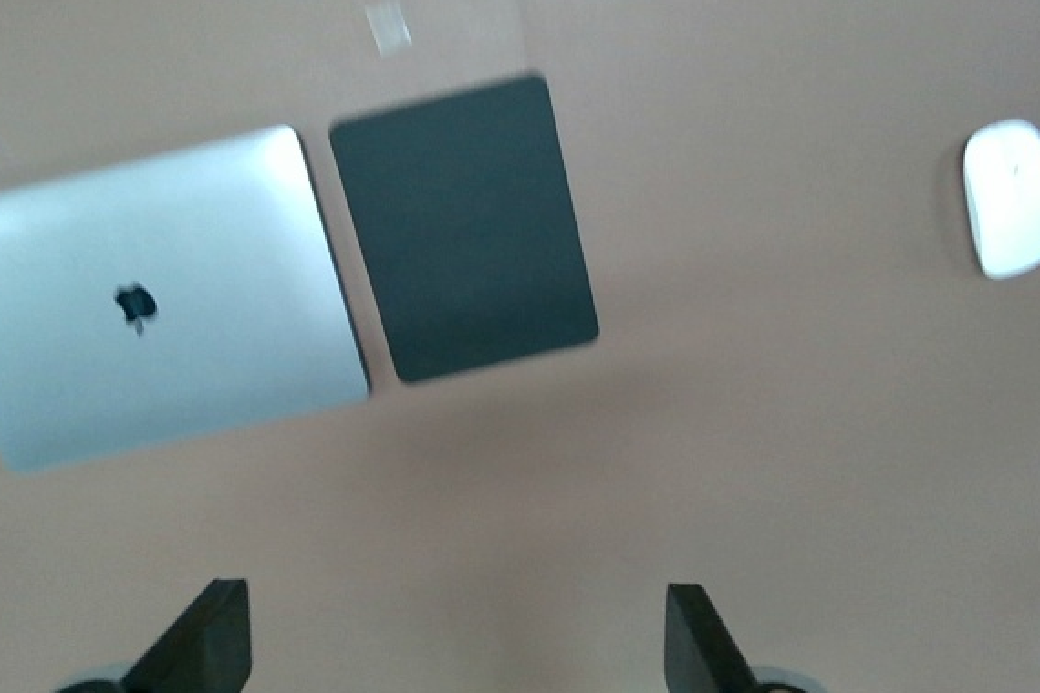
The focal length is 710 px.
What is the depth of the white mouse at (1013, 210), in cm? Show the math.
True size: about 11.6 cm
Opposite edges: (1001, 123), (1022, 272)
Size in the image = sqrt((1022 - 1001)^2 + (272 - 123)^2) = 150 px
Distance = focal length * true size / size in the image = 710 * 11.6 / 150 = 54.9 cm
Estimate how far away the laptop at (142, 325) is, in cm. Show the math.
True size: about 21.4 cm
Opposite edges: (105, 168), (170, 440)
Size in the image = sqrt((170 - 105)^2 + (440 - 168)^2) = 280 px
Distance = focal length * true size / size in the image = 710 * 21.4 / 280 = 54.3 cm
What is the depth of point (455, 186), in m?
0.525
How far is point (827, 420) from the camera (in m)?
0.578
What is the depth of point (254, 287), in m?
0.534
